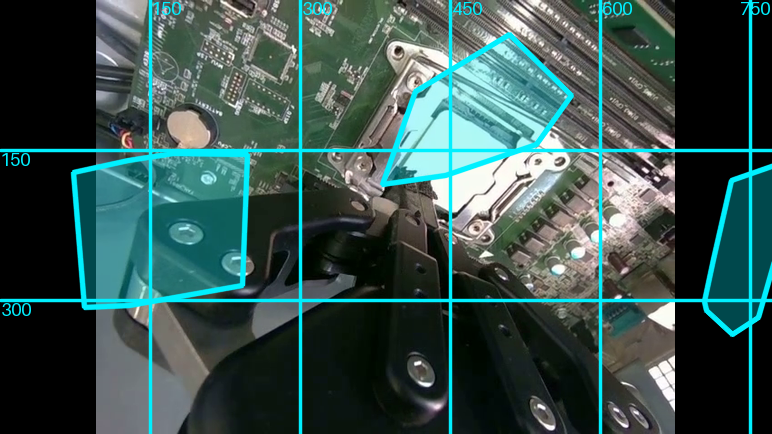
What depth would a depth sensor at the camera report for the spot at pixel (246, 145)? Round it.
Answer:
approx. 18cm
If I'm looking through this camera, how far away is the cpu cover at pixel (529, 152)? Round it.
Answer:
approx. 17cm
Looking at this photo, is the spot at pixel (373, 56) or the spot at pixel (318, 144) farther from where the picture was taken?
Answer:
the spot at pixel (318, 144)
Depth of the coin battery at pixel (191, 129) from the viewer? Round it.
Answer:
approx. 17cm
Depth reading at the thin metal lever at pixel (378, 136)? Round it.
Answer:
approx. 16cm
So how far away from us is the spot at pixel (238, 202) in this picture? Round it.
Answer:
approx. 9cm
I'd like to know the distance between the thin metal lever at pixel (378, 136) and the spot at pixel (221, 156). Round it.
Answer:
approx. 8cm
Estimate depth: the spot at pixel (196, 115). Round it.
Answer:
approx. 16cm
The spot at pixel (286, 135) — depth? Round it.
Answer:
approx. 17cm
